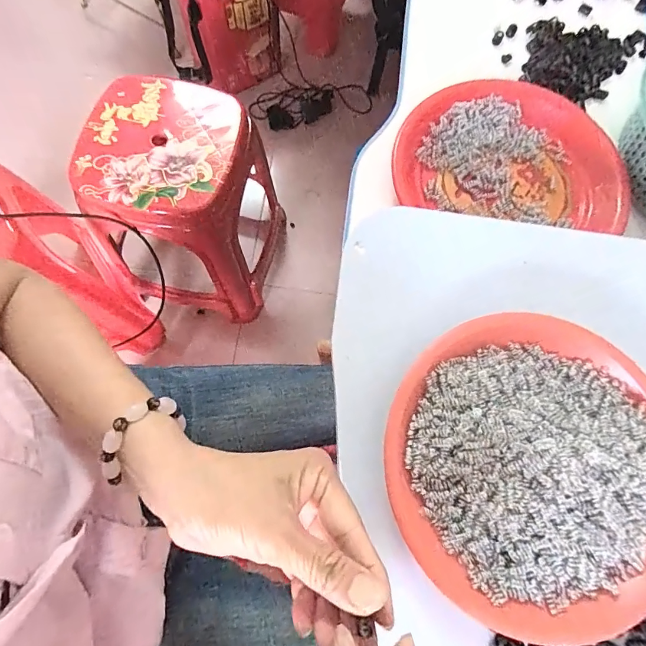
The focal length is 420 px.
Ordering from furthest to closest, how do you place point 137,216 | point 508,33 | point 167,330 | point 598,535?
point 167,330, point 137,216, point 508,33, point 598,535

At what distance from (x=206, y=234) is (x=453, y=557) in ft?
1.871

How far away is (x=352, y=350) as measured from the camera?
32.4cm

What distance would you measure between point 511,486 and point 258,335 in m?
0.821

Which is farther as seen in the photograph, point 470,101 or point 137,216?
point 137,216

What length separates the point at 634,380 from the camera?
0.305 metres

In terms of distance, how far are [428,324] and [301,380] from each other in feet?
0.681

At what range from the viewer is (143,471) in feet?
0.771

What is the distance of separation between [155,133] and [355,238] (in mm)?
504

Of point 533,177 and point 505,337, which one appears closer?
point 505,337

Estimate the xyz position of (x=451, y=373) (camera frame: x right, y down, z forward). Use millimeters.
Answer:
(88, 33, 300)

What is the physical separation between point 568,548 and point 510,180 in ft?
1.080

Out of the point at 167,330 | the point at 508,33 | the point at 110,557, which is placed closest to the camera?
the point at 110,557

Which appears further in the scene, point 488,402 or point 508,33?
point 508,33

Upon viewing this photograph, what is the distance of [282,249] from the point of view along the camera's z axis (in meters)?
1.018

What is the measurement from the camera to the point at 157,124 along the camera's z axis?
0.670 m

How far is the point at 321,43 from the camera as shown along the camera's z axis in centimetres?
113.7

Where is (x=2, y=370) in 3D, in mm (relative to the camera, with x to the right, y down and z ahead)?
(-211, 30, 273)

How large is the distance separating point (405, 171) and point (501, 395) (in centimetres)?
24.7

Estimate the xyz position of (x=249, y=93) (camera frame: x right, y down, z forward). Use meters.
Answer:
(-0.205, -0.636, 1.128)

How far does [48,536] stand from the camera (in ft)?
0.841

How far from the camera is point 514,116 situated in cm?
44.8

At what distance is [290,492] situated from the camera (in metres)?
0.236
